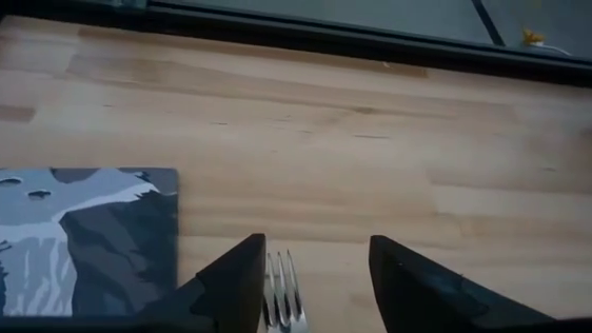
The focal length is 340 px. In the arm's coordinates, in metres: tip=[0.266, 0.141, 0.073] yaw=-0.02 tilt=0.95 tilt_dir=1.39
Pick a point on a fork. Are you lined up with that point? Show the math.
Fork: pixel (280, 290)
Spot straight below the gripper: (277, 314)
Gap right in the picture ≈ 0.002 m
Gap up in the picture ≈ 0.012 m
Picture right, in the arm's axes = (cos(yaw), sin(yaw)) = (cos(-0.02), sin(-0.02)) = (1.000, -0.020)
Picture up, in the arm's axes = (-sin(yaw), cos(yaw)) = (0.020, 1.000)
Move = gap right × picture right + gap up × picture up = 0.002 × (1.000, -0.020) + 0.012 × (0.020, 1.000) = (0.002, 0.012) m
New position = tip + move = (0.266, 0.141) + (0.002, 0.012) = (0.268, 0.153) m
Distance to move = √(0.002² + 0.012²) = 0.012 m
Lined up (within 0.02 m)? 0.012 < 0.02, so yes
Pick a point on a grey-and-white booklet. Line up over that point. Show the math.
Grey-and-white booklet: pixel (52, 237)
Spot straight below the gripper: (277, 314)
Gap right in the picture ≈ -0.116 m
Gap up in the picture ≈ 0.030 m
Picture right, in the arm's axes = (cos(yaw), sin(yaw)) = (cos(-0.02), sin(-0.02)) = (1.000, -0.020)
Picture up, in the arm's axes = (-sin(yaw), cos(yaw)) = (0.020, 1.000)
Move = gap right × picture right + gap up × picture up = -0.116 × (1.000, -0.020) + 0.030 × (0.020, 1.000) = (-0.115, 0.032) m
New position = tip + move = (0.266, 0.141) + (-0.115, 0.032) = (0.151, 0.173) m
Distance to move = √((-0.115)² + 0.032²) = 0.119 m
Already lined up (within 0.02 m)? 0.119 ≥ 0.02, so no
